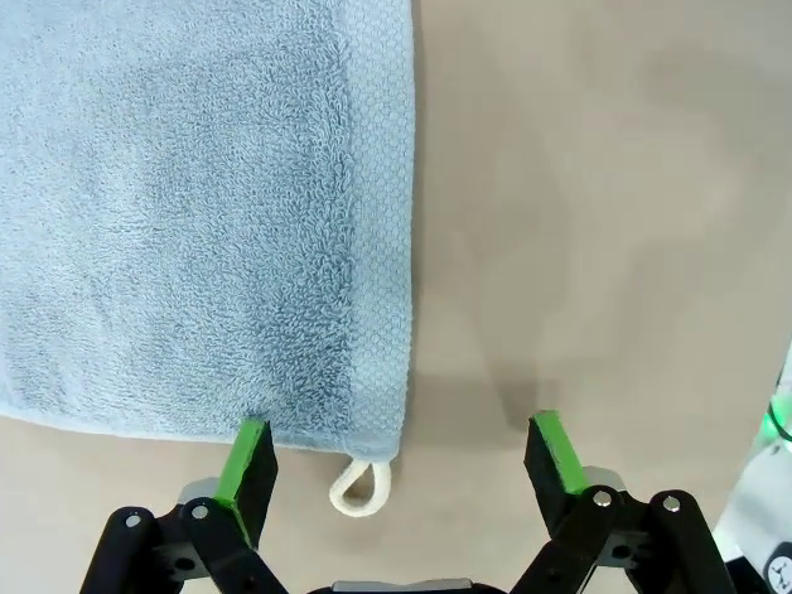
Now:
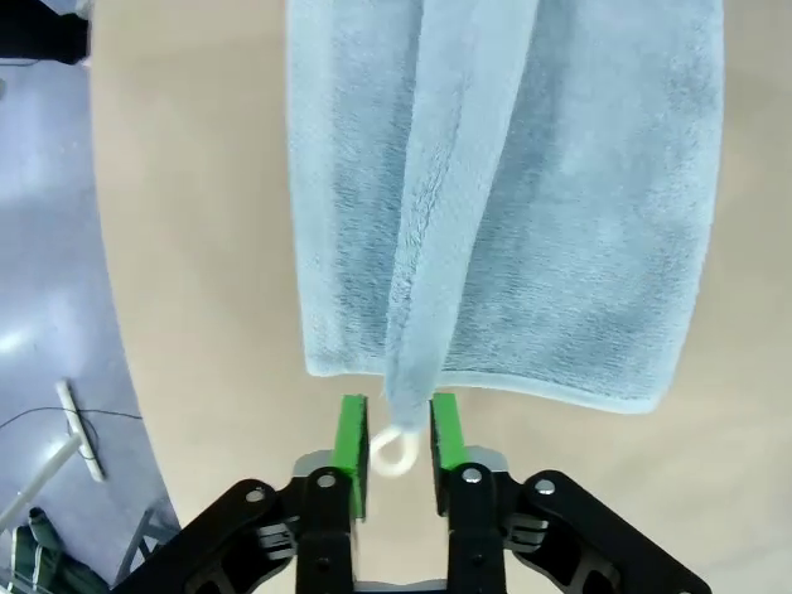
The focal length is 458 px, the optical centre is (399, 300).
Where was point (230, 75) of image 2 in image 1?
out of view
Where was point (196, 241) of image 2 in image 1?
out of view
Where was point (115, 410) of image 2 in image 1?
hidden
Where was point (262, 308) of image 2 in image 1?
out of view
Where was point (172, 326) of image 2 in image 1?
out of view
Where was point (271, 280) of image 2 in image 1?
out of view
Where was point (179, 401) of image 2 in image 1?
out of view
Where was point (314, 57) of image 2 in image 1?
out of view
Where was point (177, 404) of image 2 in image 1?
out of view
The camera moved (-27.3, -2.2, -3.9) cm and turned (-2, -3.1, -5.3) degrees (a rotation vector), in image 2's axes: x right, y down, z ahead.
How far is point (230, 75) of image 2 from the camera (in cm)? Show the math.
Match in image 1: out of view, so can't triangulate
Depth by eye ≈ 16.7 cm
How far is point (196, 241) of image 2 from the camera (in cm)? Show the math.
Match in image 1: out of view, so can't triangulate
Depth by eye ≈ 19.8 cm
